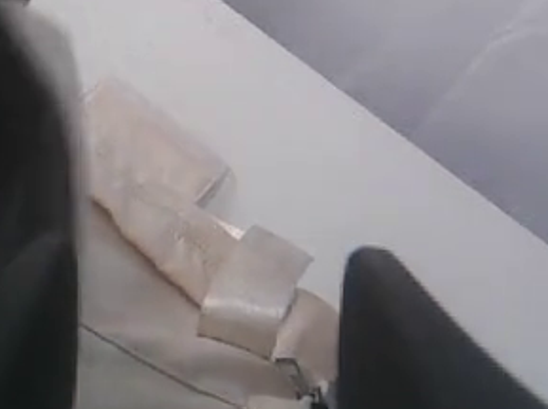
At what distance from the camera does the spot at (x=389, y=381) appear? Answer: About 100 mm
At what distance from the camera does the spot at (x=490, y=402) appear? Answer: About 88 mm
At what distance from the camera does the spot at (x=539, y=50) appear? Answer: About 759 mm
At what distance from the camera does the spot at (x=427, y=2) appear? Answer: About 768 mm
